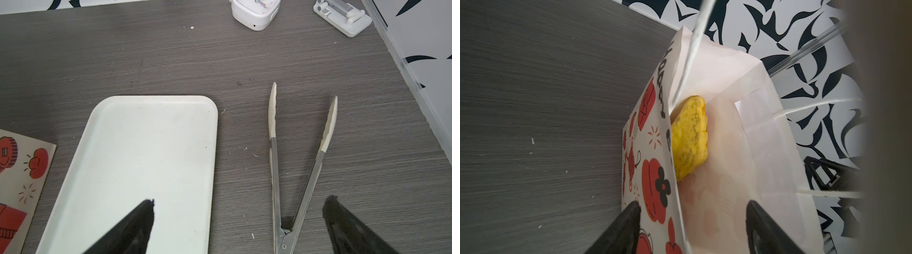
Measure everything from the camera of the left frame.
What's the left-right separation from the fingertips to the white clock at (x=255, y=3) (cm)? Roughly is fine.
Right 4 centimeters.
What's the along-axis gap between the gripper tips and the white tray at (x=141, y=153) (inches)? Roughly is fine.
Approximately 6 inches.
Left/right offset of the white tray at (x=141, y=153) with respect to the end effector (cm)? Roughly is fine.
Left 15 centimeters.
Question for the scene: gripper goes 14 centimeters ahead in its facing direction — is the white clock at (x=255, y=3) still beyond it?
Yes.
